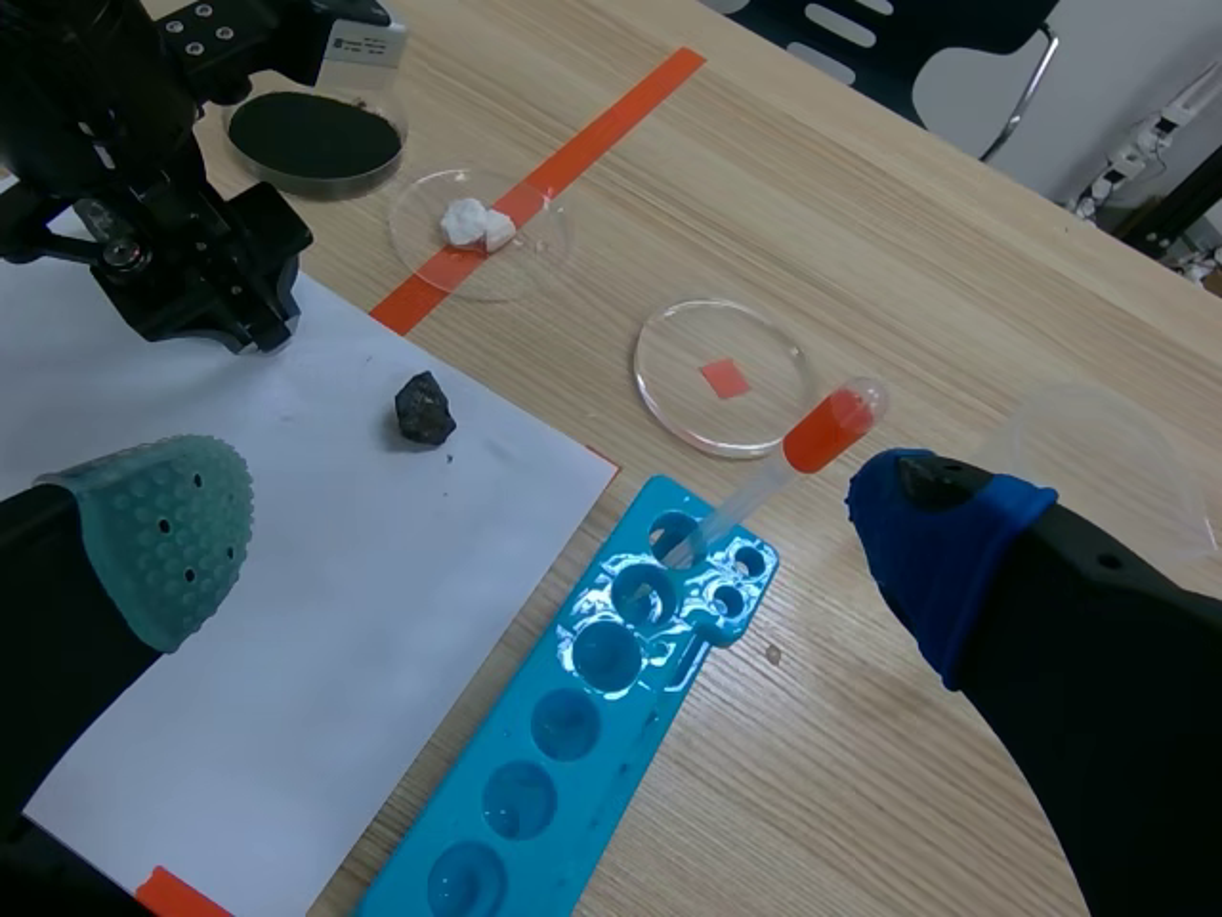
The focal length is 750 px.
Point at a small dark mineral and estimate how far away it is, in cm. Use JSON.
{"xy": [422, 405], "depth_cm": 30.2}
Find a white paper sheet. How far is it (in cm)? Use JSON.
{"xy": [249, 759], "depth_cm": 24.0}
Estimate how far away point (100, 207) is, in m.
0.229
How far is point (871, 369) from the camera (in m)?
0.398
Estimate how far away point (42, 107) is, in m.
0.193
